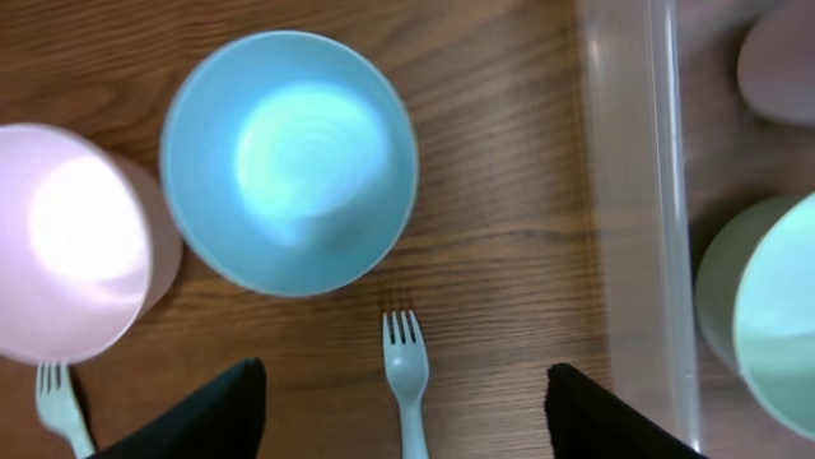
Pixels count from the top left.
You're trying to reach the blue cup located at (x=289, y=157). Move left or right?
Left
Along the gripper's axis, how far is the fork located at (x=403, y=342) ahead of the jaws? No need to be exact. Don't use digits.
Twelve centimetres
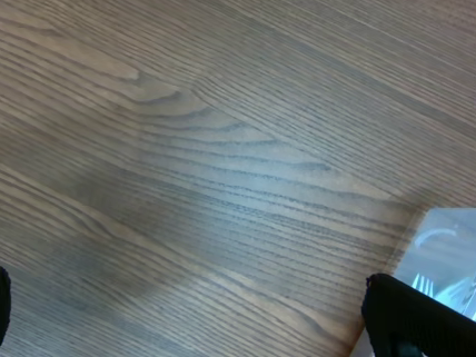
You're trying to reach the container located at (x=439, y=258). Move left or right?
Right
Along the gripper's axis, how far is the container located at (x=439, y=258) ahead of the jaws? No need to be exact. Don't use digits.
Eighteen centimetres
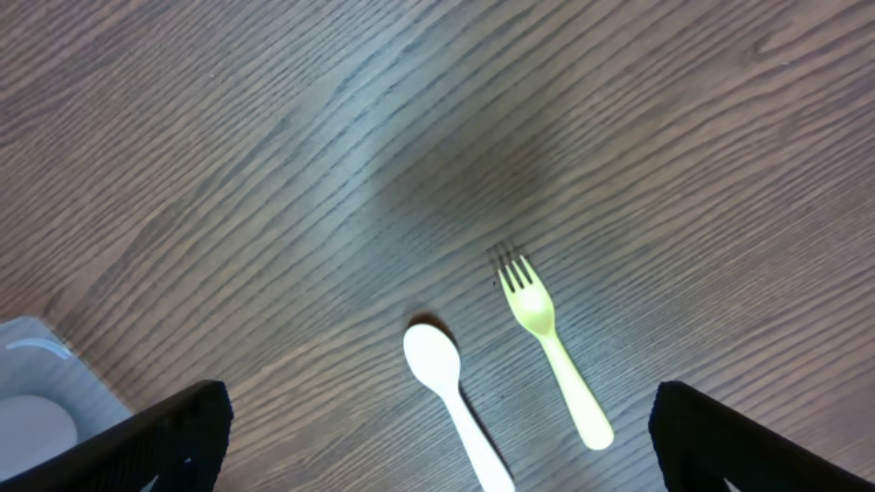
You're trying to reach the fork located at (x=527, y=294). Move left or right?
Right
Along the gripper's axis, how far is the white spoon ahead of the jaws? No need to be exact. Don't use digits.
Sixteen centimetres
